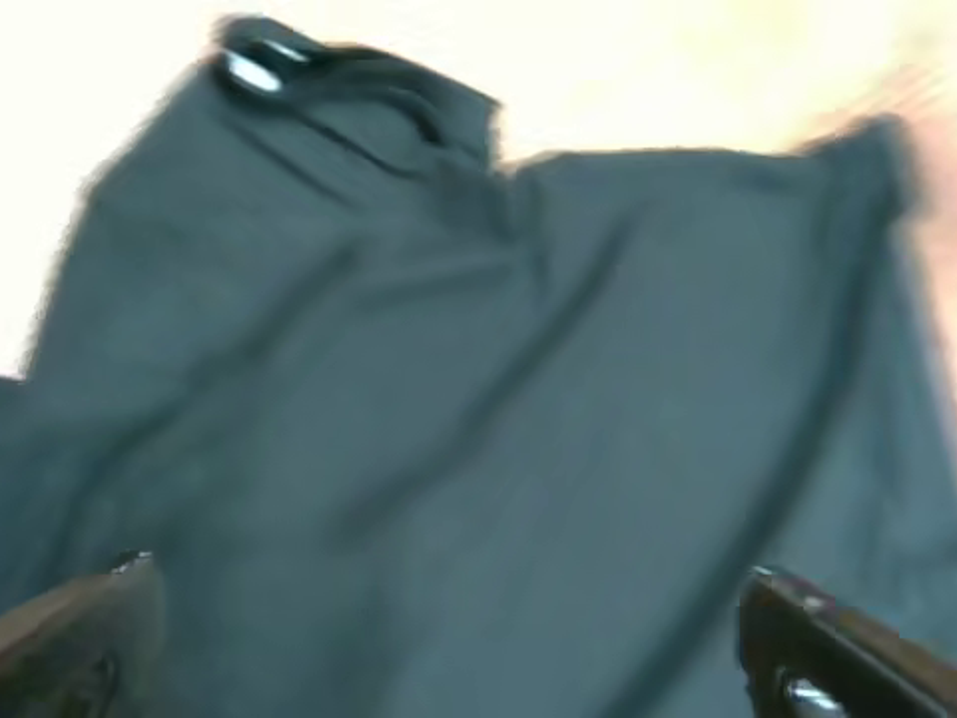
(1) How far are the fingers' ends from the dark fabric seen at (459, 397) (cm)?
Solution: 21.9
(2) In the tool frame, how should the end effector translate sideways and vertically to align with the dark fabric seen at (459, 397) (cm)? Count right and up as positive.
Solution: (0.2, -8.2)
